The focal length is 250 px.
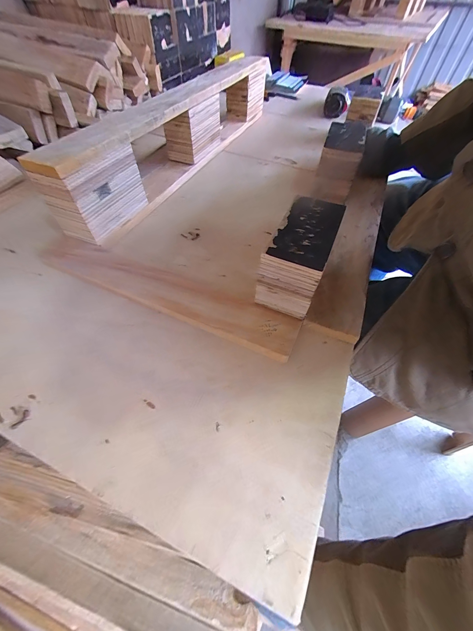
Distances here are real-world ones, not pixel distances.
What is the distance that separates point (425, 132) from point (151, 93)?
0.66 m

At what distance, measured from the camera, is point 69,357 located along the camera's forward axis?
26.5cm

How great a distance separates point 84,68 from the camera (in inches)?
17.89

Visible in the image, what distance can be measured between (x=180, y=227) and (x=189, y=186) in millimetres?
127

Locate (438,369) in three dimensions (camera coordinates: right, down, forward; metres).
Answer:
(0.263, 0.071, 0.323)

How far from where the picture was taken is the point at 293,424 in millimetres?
226

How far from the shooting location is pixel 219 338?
266mm

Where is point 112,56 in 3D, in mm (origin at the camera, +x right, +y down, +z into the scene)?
(-245, -512, 490)

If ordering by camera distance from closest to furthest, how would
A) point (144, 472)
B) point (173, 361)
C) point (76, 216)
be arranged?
point (144, 472), point (173, 361), point (76, 216)

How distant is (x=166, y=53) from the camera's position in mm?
641

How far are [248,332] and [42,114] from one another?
0.53 m

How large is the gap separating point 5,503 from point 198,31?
49.88 inches

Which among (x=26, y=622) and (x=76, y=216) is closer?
(x=76, y=216)

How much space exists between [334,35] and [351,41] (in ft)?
0.34

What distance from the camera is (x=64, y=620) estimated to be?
1.335 feet

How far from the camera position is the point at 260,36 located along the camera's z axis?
1.54 meters

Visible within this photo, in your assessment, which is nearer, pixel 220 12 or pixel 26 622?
pixel 26 622

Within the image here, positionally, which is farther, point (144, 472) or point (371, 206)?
point (371, 206)

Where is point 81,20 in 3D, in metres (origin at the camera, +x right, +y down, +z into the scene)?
(-0.326, -0.620, 0.522)

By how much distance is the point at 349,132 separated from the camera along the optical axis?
40.8cm

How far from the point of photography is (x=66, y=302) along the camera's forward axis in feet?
0.99

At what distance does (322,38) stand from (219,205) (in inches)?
68.33

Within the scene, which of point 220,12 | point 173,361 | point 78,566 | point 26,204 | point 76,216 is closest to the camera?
point 173,361
